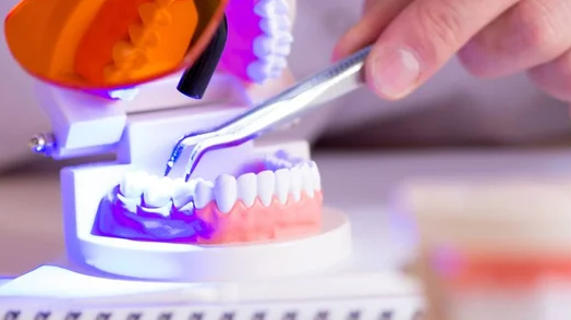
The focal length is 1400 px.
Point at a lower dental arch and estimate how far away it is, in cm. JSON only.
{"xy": [218, 206], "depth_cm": 38.3}
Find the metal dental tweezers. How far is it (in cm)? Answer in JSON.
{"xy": [276, 110], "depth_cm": 41.0}
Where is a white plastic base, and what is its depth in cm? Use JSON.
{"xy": [220, 256], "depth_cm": 37.4}
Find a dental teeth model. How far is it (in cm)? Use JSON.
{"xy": [145, 113], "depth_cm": 41.3}
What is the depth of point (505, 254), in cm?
24.5
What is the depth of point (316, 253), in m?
0.384
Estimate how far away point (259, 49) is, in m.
0.418
